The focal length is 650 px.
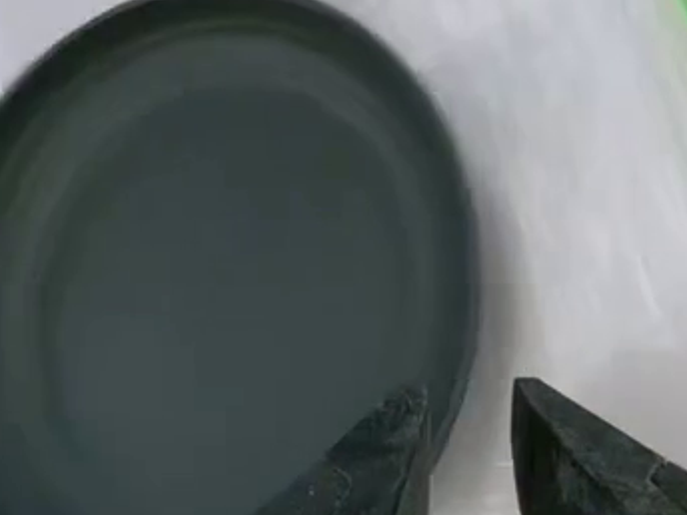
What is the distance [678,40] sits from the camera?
7.06 inches

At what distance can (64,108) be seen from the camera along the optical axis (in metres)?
0.25

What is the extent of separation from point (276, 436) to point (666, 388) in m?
0.11

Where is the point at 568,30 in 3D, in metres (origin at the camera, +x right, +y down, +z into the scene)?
(0.069, -0.069, 0.194)

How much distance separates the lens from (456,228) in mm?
188

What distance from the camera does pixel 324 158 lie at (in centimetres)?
21.3

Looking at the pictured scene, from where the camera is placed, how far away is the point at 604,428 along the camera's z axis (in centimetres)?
7.7

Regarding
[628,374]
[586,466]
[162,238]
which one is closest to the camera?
[586,466]

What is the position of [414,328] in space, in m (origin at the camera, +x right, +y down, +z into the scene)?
(0.022, 0.021, 0.191)

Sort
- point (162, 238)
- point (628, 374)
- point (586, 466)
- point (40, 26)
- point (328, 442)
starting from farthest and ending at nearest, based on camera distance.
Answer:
point (40, 26), point (162, 238), point (328, 442), point (628, 374), point (586, 466)

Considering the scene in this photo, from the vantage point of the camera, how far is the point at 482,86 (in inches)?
7.95

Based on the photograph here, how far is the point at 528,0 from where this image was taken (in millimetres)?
201

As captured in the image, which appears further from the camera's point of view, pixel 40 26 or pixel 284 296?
pixel 40 26

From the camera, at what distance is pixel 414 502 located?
7.4 cm

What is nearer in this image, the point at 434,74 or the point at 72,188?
the point at 434,74

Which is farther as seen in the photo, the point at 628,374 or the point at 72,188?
the point at 72,188

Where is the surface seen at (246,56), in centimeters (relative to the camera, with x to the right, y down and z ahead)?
(-3.2, -6.7, 22.7)

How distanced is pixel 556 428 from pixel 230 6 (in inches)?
7.41

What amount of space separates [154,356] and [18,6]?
6.78 inches

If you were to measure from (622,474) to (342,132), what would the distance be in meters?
0.16

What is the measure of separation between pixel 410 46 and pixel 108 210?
0.12 metres

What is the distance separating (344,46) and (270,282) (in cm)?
7.8

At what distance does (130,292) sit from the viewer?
9.05 inches
